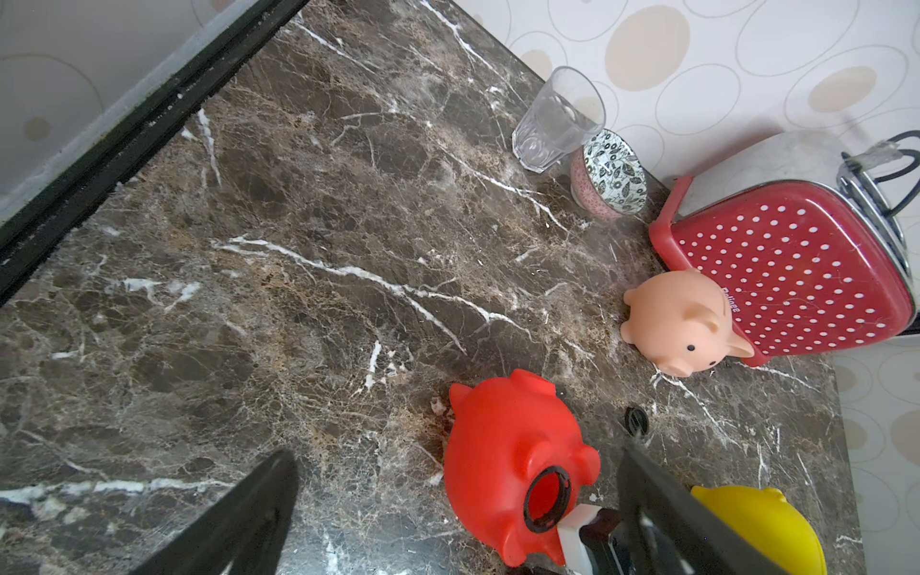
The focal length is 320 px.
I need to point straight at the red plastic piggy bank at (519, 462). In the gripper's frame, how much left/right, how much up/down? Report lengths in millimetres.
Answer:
right: 42mm; down: 103mm
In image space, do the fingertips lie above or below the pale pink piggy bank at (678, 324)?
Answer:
below
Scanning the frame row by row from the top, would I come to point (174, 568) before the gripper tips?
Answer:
no
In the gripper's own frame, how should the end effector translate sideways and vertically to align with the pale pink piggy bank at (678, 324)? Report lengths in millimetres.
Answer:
right: 248mm; down: 109mm
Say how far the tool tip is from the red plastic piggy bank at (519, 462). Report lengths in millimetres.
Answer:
135mm
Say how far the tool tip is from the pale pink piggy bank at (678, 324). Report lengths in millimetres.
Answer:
362mm
